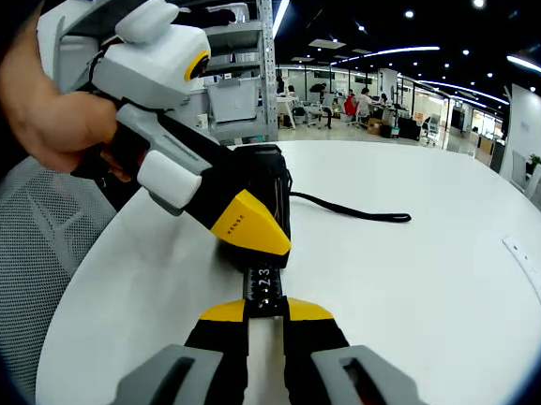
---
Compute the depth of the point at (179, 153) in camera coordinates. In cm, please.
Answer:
10.0cm
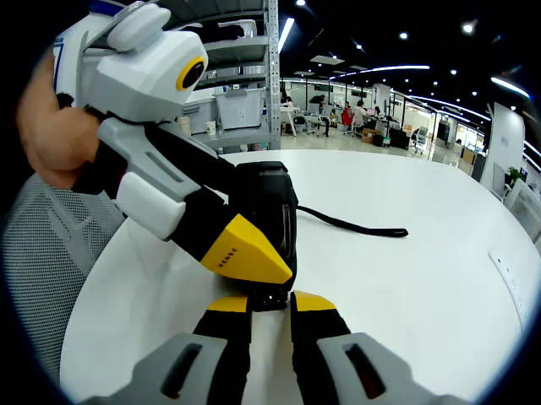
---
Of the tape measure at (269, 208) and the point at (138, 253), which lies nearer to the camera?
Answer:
The tape measure at (269, 208)
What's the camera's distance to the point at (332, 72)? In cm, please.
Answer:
447.2cm
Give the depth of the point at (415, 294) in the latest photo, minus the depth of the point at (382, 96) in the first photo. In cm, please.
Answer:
-406.9cm
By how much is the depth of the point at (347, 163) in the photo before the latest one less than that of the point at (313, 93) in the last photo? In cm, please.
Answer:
451.7cm
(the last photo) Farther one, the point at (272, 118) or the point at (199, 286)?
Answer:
The point at (272, 118)
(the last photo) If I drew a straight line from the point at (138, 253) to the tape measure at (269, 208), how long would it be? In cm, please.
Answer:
17.4cm
